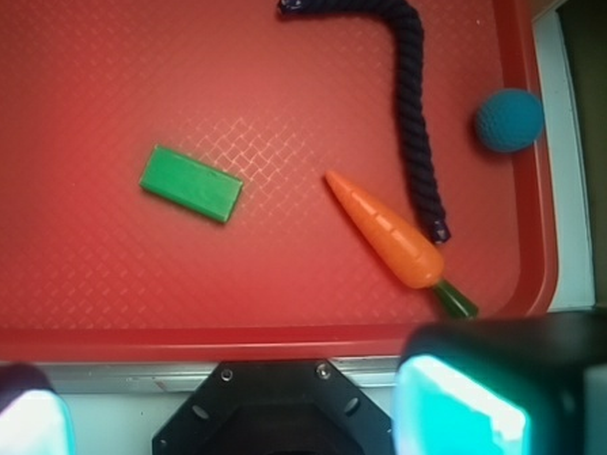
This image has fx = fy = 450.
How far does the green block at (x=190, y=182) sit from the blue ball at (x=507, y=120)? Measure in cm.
Just about 21cm.

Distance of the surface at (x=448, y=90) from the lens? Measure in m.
0.32m, roughly.

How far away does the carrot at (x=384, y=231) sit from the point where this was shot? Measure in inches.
Its depth is about 12in.

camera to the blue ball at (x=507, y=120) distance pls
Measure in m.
I'd say 0.30m.

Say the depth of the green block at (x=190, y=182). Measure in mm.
279mm.

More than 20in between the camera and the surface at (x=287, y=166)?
No.

